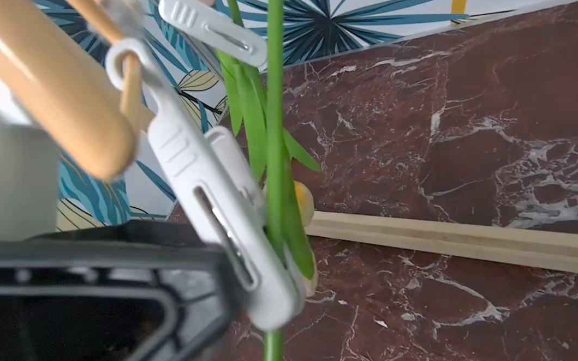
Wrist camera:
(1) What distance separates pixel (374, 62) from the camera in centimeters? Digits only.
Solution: 61.9
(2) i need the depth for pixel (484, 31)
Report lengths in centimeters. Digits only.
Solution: 52.1
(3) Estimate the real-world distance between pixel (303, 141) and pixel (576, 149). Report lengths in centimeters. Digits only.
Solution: 34.8
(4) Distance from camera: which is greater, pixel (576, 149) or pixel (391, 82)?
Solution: pixel (391, 82)
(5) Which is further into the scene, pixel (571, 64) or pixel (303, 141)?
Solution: pixel (303, 141)
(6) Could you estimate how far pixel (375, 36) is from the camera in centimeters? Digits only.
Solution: 66.0
